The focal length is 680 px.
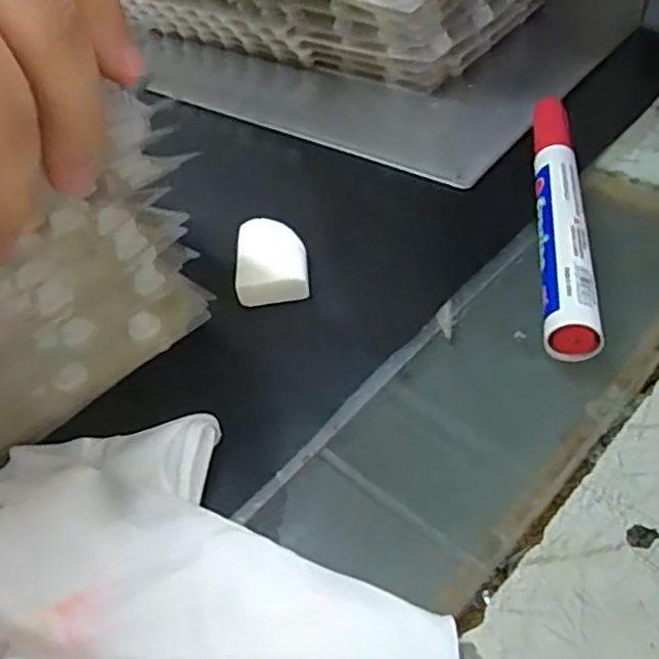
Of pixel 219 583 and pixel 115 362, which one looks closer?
pixel 219 583

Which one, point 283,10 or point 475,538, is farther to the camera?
point 283,10

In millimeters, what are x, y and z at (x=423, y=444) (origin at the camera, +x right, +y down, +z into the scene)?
(27, 34, 199)

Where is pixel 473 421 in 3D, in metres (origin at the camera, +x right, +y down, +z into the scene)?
(0.043, 0.027, 0.203)

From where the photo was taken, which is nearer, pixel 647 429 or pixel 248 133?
pixel 647 429

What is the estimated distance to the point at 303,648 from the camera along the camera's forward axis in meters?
0.146

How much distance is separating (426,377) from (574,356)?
1.79 inches

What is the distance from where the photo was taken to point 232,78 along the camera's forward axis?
42.7 centimetres

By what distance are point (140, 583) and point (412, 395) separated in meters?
0.096

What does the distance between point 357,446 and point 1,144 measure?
4.75 inches

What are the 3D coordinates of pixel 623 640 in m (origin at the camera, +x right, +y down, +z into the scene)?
(0.066, 0.070, 0.154)

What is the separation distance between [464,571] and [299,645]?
4.7 centimetres

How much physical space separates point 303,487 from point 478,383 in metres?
0.064

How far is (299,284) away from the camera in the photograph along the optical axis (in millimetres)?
242

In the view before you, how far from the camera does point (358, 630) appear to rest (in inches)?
5.82

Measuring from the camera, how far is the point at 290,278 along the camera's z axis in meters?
0.240

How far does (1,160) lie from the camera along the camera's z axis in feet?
0.469

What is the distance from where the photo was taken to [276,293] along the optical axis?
0.243m

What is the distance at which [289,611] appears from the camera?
151 mm

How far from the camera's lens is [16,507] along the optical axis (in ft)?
0.554

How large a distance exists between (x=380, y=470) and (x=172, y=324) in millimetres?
87

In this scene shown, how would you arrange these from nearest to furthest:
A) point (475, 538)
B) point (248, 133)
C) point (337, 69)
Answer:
point (475, 538)
point (337, 69)
point (248, 133)

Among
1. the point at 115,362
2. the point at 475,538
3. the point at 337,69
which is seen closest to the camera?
the point at 475,538
